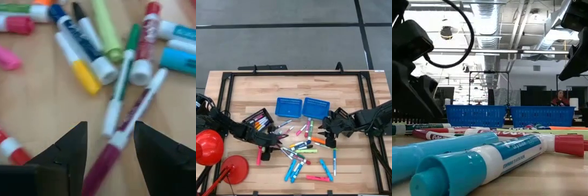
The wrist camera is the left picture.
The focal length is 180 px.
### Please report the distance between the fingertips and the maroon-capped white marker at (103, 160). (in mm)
26 mm

